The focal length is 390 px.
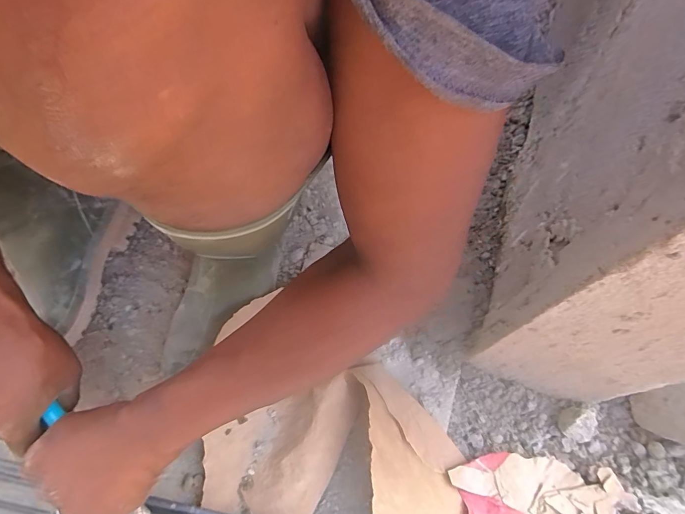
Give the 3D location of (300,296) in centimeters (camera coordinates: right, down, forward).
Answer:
(-3.0, 2.8, 26.9)

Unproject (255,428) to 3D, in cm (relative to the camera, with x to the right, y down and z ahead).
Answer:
(-9.7, 19.0, 41.9)

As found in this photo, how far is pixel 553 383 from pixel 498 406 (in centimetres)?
6.7

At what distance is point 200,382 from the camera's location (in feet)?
0.92

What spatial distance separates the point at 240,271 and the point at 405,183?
281 millimetres

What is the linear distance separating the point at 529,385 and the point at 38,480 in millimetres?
468

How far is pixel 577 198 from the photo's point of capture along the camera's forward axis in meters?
0.32

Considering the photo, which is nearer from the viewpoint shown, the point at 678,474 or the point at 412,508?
the point at 412,508

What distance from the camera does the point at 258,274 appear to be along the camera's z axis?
43.8 cm

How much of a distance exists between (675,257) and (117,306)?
0.52 meters

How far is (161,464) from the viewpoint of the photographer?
0.923 feet

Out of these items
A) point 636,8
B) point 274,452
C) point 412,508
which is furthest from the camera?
point 274,452

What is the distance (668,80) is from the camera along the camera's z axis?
24.7 centimetres

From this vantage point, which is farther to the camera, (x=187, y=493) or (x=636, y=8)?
(x=187, y=493)

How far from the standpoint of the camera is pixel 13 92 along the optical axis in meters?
0.07

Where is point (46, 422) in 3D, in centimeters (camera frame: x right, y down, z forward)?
(-24.2, 13.5, 29.9)

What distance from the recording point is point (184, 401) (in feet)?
0.92

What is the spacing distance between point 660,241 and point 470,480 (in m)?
0.31

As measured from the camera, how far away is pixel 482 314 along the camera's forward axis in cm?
46.5

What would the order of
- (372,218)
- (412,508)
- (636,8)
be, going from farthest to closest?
1. (412,508)
2. (636,8)
3. (372,218)

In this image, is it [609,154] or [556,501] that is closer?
[609,154]

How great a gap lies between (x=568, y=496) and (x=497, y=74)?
1.463 feet

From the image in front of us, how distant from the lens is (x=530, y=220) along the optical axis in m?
0.41
